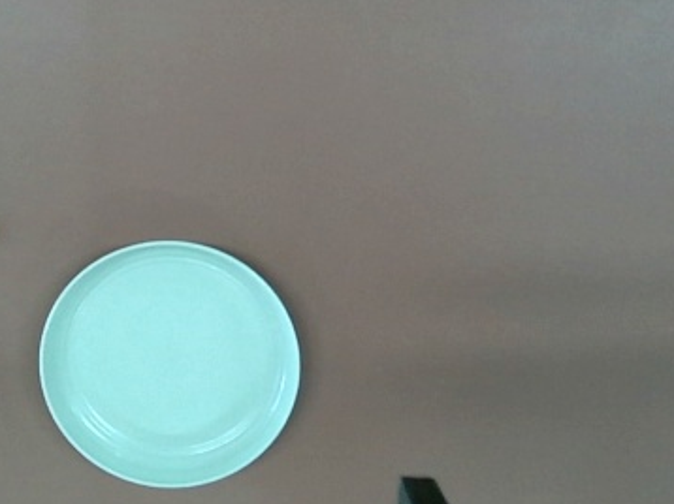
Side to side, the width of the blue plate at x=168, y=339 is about 19.7 centimeters.
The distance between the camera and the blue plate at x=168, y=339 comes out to 57.1 centimeters.
